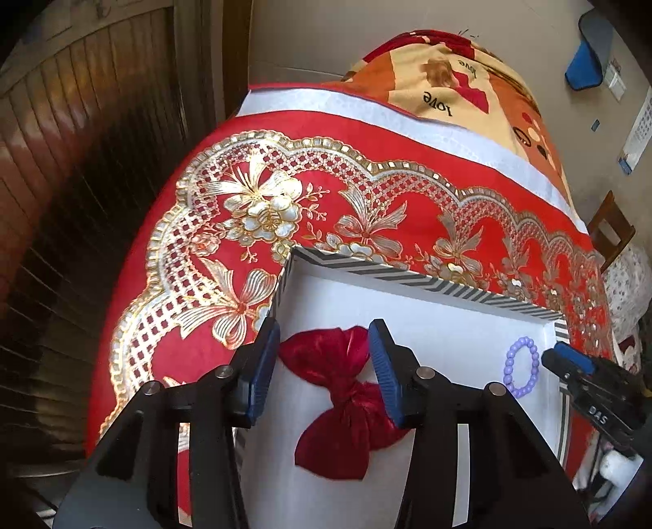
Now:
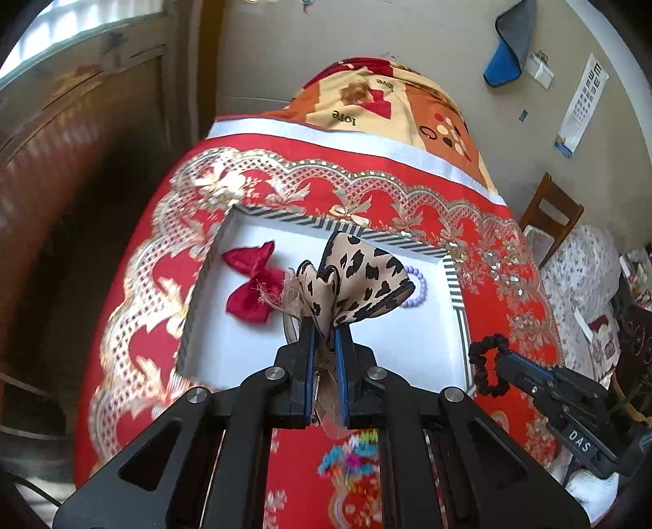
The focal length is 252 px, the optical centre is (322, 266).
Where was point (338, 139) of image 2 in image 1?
[436, 135]
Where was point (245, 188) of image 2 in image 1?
[302, 203]
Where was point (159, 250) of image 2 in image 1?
[160, 320]
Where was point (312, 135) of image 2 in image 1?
[401, 124]
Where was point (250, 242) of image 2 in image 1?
[321, 314]
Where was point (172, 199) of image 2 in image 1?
[179, 218]
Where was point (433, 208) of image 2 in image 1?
[538, 243]
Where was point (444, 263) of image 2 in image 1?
[557, 330]
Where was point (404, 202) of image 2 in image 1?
[514, 235]
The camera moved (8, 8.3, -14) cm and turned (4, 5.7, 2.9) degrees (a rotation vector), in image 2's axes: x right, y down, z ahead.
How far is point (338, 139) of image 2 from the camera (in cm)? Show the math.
Same point in image 1: (436, 135)
Lens distortion: too large to triangulate
Depth by eye ≈ 43.5 cm
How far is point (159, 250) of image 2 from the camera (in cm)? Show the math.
Same point in image 1: (160, 320)
Lens distortion: too large to triangulate
Depth by eye ≈ 28.7 cm
